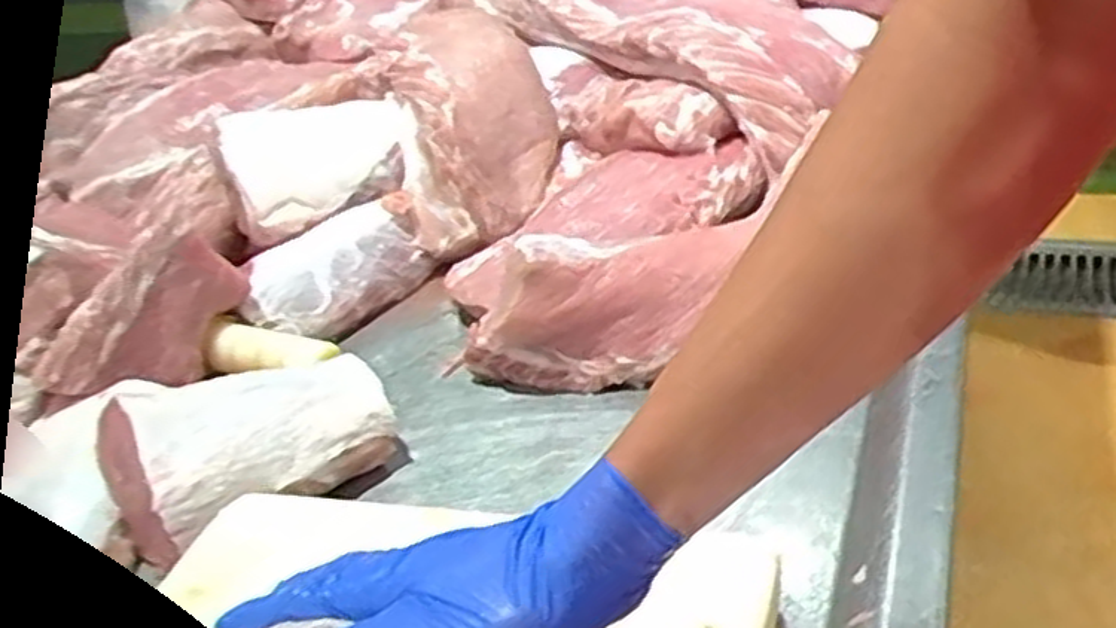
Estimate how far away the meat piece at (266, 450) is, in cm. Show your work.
Edge pixels: (109, 496), (376, 373)
Actual span: about 17.4 cm
Apparent span = sqrt((376 - 109)^2 + (496 - 373)^2) = 294 px
Focal length: about 1040 px
Depth = focal length * actual span / apparent span = 1040 * 17.4 / 294 = 61.6 cm
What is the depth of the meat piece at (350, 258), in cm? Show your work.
Edge pixels: (241, 316), (412, 229)
Actual span: about 14.9 cm
Apparent span = sqrt((412 - 241)^2 + (316 - 229)^2) = 192 px
Depth = focal length * actual span / apparent span = 1040 * 14.9 / 192 = 80.7 cm
